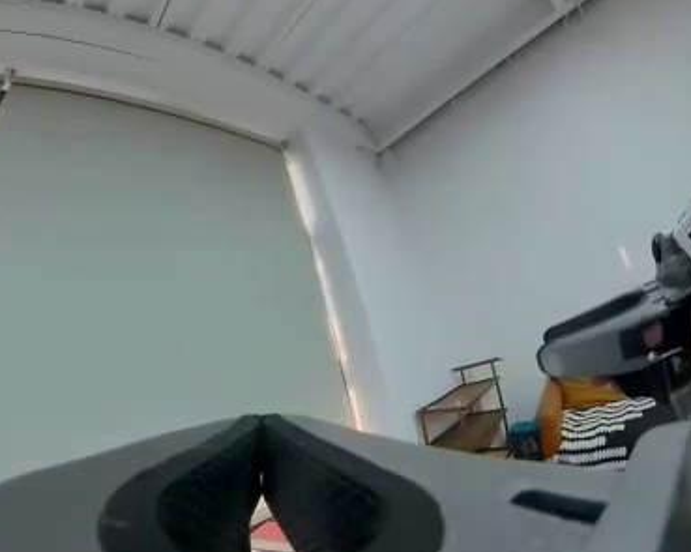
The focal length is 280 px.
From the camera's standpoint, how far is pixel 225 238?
1275mm

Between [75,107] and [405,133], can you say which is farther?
[405,133]

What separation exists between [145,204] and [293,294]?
0.877m

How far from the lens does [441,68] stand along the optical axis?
2.124 meters

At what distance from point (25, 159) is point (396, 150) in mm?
2827

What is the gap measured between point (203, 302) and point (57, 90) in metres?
1.367

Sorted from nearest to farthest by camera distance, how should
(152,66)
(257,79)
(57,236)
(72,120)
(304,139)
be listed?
(57,236)
(72,120)
(152,66)
(257,79)
(304,139)

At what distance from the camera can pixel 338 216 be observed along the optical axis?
1.728 meters

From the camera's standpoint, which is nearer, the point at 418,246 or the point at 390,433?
the point at 390,433

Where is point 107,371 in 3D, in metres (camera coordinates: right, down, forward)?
(-0.755, 0.327, 0.667)

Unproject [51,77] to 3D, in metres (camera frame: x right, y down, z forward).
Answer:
(-1.367, -1.051, 0.712)

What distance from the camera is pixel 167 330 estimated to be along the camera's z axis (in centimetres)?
89.0

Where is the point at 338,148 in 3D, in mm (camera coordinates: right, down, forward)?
(-25, -1023, 2182)

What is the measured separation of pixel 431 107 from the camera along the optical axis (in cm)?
233.2

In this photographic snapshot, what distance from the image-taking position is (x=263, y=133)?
1.803 m

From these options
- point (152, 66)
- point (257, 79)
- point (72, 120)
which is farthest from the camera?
point (257, 79)

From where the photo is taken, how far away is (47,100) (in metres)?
0.707

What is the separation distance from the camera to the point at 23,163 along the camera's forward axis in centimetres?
58.4

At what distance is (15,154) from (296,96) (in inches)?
70.16

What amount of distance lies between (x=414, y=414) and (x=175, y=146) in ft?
6.694

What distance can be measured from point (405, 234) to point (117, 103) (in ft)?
7.540

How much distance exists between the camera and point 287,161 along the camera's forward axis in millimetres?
1972

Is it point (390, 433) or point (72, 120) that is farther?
point (390, 433)
